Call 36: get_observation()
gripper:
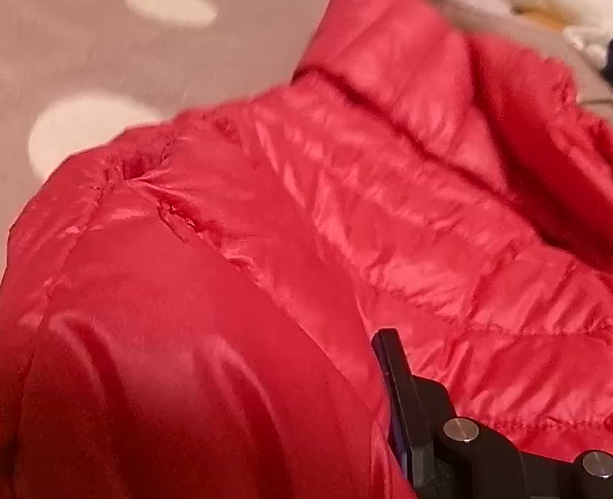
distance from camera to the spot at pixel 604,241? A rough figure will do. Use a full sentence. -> From the lens, the spot at pixel 604,241 is about 23 centimeters away.
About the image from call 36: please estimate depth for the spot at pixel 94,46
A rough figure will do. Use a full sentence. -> The distance between the camera and the spot at pixel 94,46 comes out to 22 centimeters.
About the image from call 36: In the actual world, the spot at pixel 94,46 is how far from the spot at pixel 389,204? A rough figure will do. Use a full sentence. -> The spot at pixel 94,46 and the spot at pixel 389,204 are 18 centimeters apart.
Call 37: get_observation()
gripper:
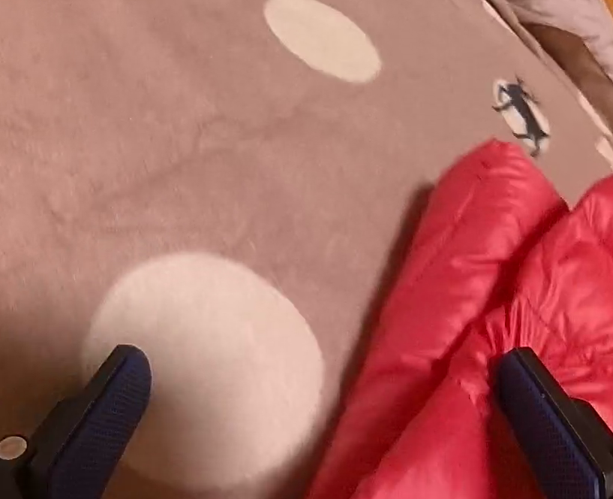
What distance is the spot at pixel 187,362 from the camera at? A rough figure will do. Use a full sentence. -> The depth of the spot at pixel 187,362 is 12 centimeters.
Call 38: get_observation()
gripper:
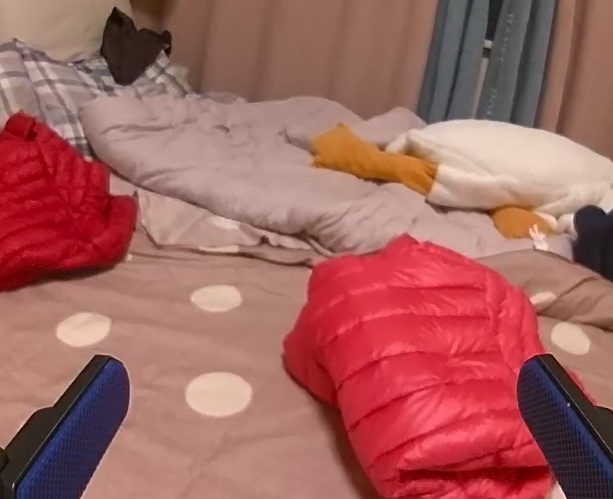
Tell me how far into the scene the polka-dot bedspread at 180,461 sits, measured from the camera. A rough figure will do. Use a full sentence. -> The photo places the polka-dot bedspread at 180,461 at a depth of 38 centimeters.
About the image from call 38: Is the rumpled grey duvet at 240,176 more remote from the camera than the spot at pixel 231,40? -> no
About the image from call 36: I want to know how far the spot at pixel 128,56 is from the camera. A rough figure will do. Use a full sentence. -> Looking through the camera, the spot at pixel 128,56 is about 23 centimeters away.
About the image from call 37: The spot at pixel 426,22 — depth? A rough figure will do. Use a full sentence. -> The depth of the spot at pixel 426,22 is 31 centimeters.
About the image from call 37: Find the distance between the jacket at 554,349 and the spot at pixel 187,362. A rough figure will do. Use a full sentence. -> The vector from the jacket at 554,349 to the spot at pixel 187,362 has a length of 10 centimeters.
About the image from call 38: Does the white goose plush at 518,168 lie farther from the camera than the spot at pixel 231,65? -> no
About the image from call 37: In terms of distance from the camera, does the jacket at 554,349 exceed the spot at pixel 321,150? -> no
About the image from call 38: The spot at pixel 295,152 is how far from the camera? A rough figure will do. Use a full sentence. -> The range from the camera to the spot at pixel 295,152 is 109 centimeters.
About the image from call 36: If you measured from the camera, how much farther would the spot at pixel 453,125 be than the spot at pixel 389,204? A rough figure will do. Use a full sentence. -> The extra depth of the spot at pixel 453,125 over the spot at pixel 389,204 is 4 centimeters.
